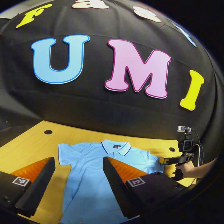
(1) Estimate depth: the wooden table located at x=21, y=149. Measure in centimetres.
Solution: approximately 28.4 cm
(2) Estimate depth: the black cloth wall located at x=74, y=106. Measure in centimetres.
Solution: approximately 51.4 cm
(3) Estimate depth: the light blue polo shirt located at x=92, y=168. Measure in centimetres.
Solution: approximately 32.7 cm
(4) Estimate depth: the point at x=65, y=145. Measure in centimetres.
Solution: approximately 41.6 cm
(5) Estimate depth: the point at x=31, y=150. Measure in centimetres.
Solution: approximately 30.4 cm
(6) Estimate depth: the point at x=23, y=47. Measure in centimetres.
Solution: approximately 29.3 cm
